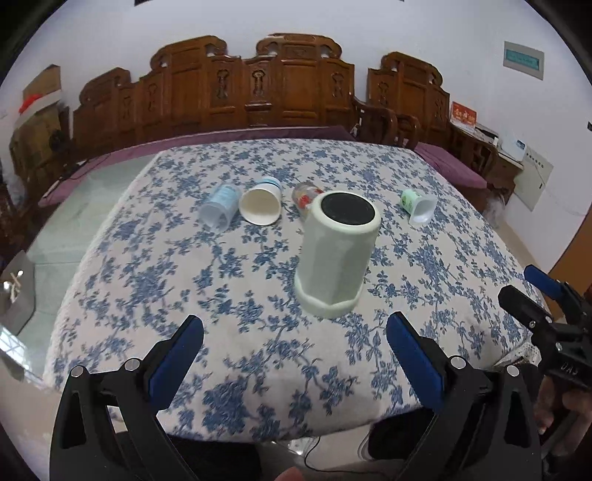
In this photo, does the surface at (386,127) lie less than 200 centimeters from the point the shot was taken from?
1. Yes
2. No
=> 1. Yes
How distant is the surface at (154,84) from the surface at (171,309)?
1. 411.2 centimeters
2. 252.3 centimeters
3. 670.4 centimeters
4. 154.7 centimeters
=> 4. 154.7 centimeters
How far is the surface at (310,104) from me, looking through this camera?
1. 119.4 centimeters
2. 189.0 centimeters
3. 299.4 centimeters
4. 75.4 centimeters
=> 1. 119.4 centimeters
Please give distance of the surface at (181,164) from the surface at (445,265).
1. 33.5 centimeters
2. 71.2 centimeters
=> 2. 71.2 centimeters
